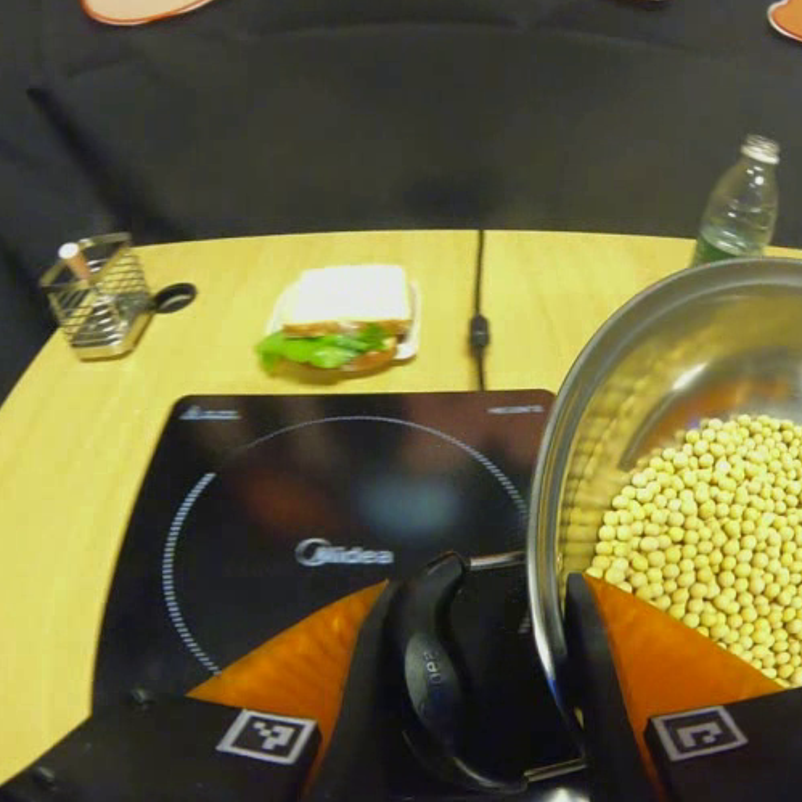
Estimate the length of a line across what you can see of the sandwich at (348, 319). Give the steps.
Actual span ≈ 11.9 cm
Opposite edges: (275, 319), (412, 319)
Span in pixels = 412 - 275 = 137 px
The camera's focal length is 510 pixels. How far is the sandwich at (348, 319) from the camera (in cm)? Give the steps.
Distance = focal length * actual span / span in pixels = 510 * 11.9 / 137 = 44.3 cm
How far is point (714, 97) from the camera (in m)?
0.461
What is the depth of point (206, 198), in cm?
58.3
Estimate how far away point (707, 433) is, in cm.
23.3
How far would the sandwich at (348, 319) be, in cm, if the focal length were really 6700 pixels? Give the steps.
Distance = focal length * actual span / span in pixels = 6700 * 11.9 / 137 = 582.0 cm
